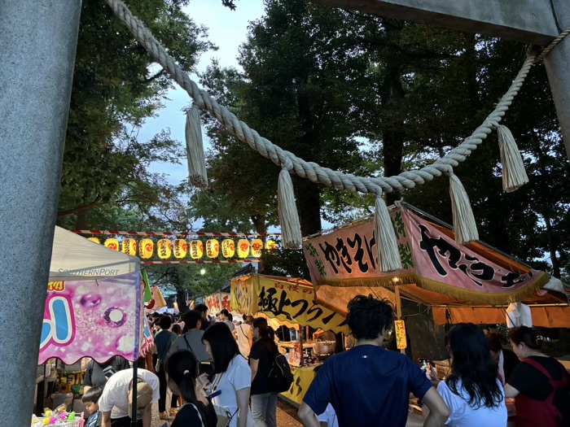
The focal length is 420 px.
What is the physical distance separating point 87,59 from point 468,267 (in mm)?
5696

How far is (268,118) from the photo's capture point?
1104 cm

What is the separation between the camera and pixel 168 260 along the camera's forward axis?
19391 millimetres

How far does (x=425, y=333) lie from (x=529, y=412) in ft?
23.9

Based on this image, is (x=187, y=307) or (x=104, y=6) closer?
(x=104, y=6)

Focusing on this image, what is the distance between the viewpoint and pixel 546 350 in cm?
834

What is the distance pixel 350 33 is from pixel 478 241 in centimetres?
820

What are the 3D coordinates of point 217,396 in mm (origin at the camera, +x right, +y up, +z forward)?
(-497, -1340, 3049)

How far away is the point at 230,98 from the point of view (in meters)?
15.0

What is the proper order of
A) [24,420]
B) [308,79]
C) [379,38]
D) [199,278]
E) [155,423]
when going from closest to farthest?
[24,420] < [155,423] < [379,38] < [308,79] < [199,278]

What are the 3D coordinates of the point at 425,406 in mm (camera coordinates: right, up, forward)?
(801, -1100, 2375)

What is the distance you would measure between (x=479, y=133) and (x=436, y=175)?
0.56 metres

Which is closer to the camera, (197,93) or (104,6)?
(197,93)

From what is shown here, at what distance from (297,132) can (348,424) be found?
338 inches

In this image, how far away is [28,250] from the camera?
5.57 ft

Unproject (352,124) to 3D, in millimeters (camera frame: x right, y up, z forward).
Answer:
(1542, 2055, 9562)

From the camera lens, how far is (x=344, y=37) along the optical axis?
1020 centimetres

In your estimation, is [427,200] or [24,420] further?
[427,200]

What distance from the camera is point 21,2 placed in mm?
1886

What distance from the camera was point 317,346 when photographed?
9391mm

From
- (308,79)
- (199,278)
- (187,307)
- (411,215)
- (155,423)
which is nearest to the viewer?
(411,215)

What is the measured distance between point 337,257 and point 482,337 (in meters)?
3.75

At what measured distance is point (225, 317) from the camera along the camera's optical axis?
495 inches
